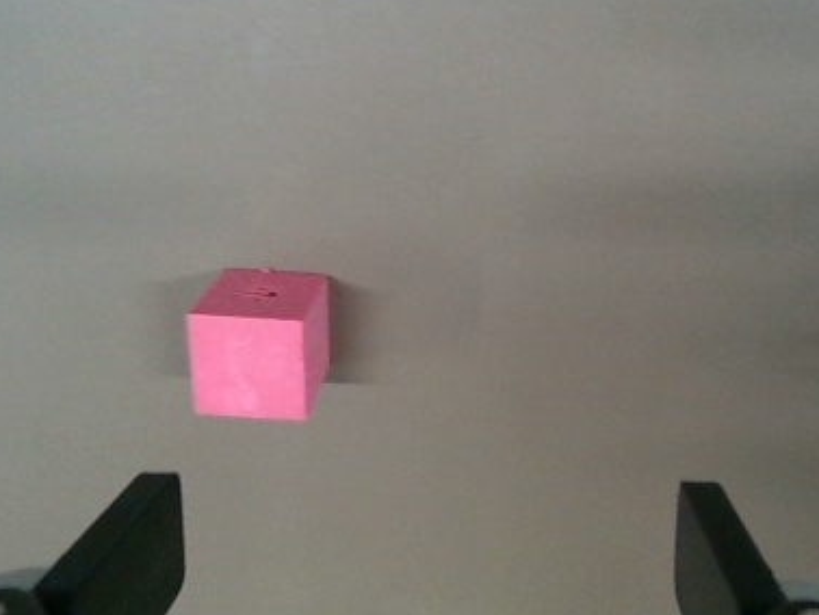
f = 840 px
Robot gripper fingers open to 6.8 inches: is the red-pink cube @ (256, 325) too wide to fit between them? no
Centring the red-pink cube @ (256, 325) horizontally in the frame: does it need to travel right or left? right
